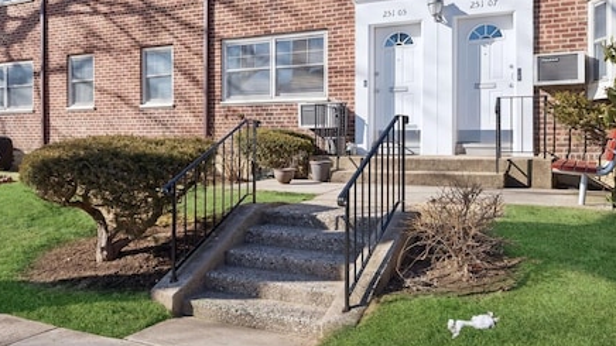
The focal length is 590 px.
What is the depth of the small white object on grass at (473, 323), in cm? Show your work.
Endpoints: (447, 330), (498, 317)
Actual size ≈ 34.0 cm
Apparent size = √((498 - 447)² + (330 - 317)²) = 53 px
Depth = focal length · actual size / apparent size = 590 · 34.0 / 53 = 378.5 cm
